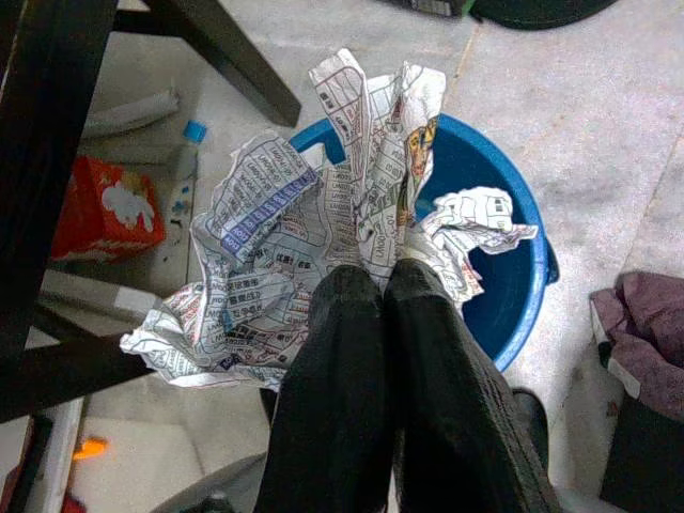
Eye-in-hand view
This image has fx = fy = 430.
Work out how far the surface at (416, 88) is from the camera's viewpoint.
8.8 cm
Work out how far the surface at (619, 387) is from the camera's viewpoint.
53.3 cm
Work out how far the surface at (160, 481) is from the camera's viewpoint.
68.5 cm
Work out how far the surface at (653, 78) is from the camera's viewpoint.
55.4 cm
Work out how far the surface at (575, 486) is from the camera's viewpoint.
54.7 cm
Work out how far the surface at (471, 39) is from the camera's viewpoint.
59.1 cm
